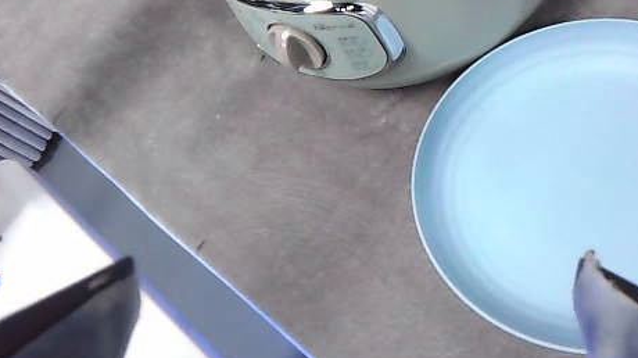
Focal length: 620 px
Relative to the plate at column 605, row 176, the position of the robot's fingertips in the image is lower.
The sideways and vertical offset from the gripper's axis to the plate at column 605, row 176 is 144 mm right and 73 mm down.
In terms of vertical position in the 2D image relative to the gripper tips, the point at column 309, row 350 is further down.
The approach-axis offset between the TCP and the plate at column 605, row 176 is 221 mm.
